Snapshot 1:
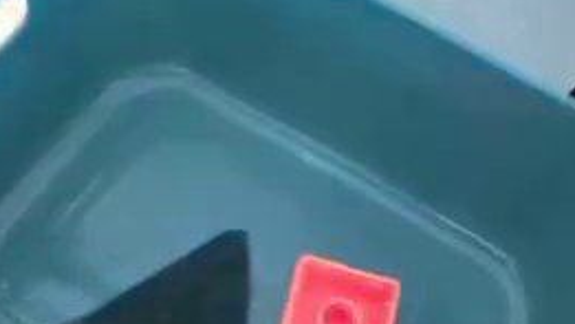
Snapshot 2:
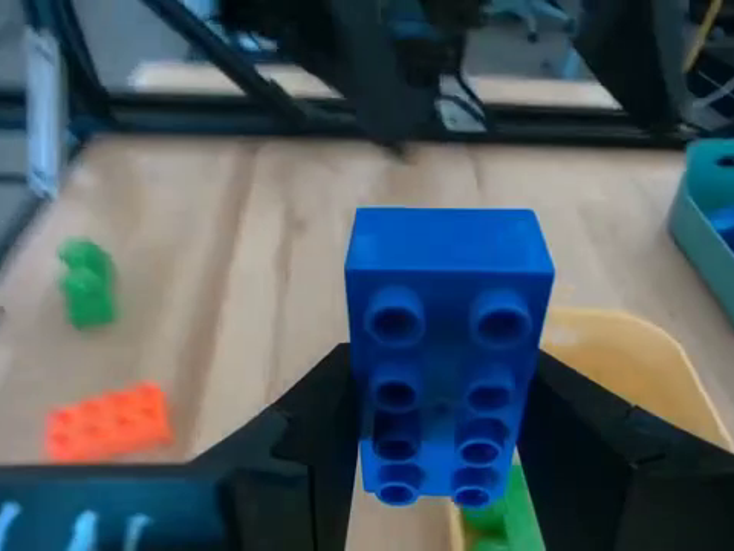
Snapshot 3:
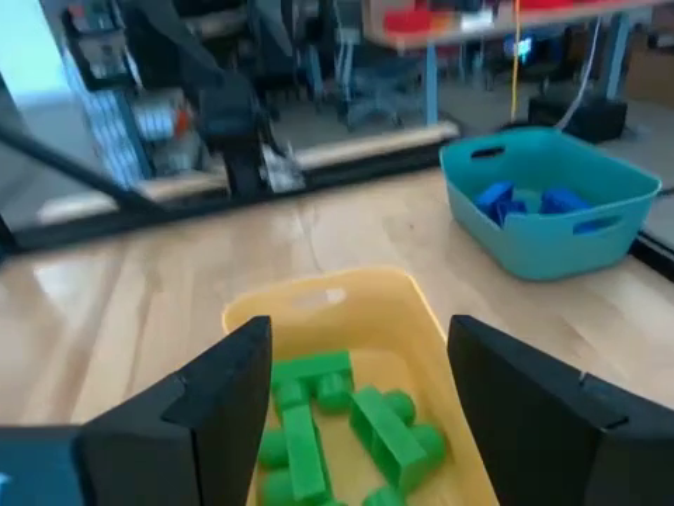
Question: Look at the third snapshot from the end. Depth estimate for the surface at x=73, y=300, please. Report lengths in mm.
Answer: 227 millimetres

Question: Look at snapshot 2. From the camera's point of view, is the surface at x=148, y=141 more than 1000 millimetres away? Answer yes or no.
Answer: no

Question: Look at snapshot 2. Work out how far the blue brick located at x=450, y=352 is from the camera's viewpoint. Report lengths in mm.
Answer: 87 millimetres

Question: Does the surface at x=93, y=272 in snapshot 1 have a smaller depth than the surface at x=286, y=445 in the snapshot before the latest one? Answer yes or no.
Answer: no

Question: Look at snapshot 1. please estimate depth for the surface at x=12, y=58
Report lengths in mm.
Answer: 214 millimetres

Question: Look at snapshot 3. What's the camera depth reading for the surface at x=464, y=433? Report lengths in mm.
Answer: 248 millimetres

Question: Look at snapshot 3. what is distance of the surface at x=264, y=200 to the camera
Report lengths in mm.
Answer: 640 millimetres

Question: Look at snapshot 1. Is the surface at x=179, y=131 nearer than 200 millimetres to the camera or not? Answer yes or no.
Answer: no

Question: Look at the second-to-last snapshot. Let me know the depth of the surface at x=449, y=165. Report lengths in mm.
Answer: 529 millimetres

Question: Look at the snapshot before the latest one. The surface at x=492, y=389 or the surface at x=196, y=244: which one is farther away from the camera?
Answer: the surface at x=196, y=244

